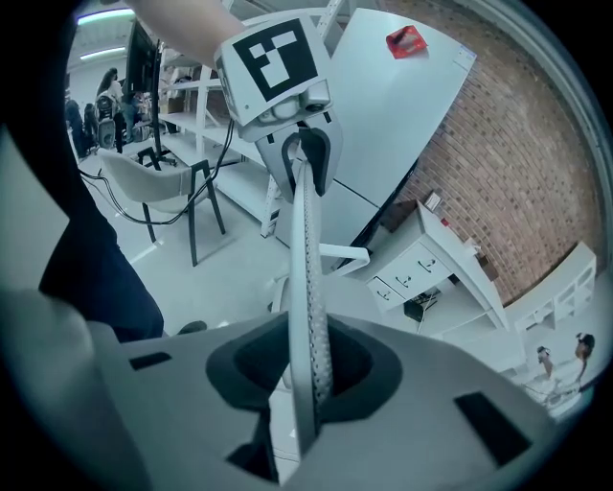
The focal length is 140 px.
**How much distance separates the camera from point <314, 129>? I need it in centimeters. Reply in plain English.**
Point <314, 129> has a depth from the camera of 14cm.

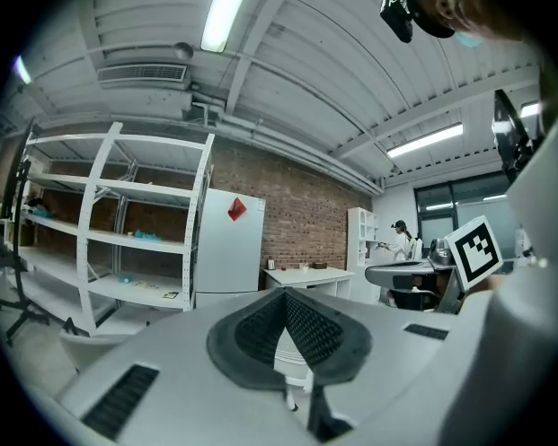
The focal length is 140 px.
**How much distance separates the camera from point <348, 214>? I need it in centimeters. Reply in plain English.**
Point <348, 214> has a depth from the camera of 262cm.

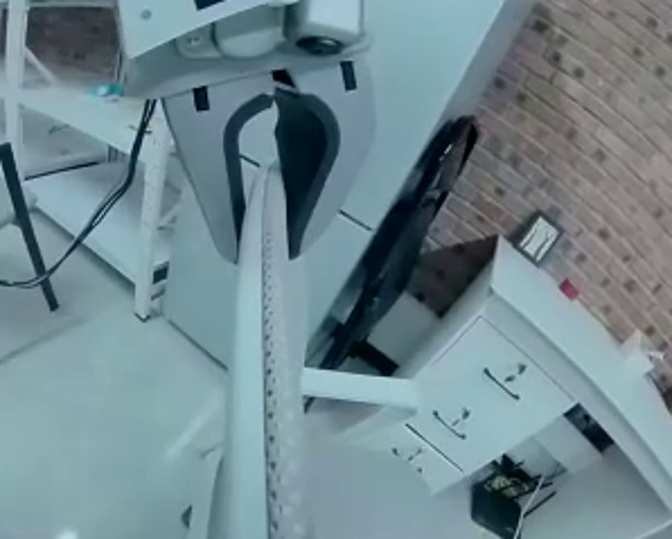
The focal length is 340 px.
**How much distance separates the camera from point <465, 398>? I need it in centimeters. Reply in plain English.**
Point <465, 398> has a depth from the camera of 81cm.

